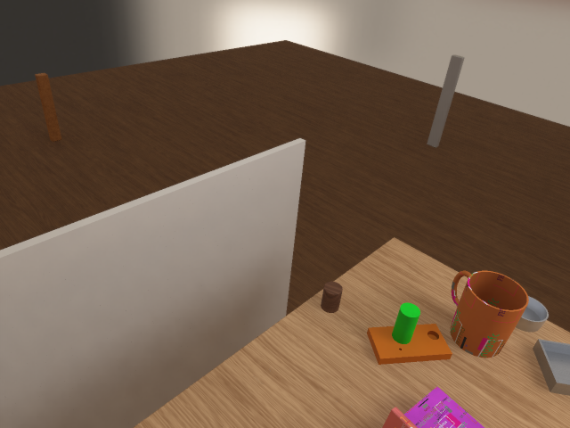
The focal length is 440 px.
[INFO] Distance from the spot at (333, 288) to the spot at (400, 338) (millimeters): 146 mm
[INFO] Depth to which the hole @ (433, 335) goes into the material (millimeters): 10 mm
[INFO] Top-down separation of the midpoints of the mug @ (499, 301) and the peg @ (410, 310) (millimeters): 149 mm
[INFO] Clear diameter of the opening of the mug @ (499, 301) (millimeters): 93 mm
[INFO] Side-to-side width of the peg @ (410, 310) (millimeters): 34 mm
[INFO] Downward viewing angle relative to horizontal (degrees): 34°
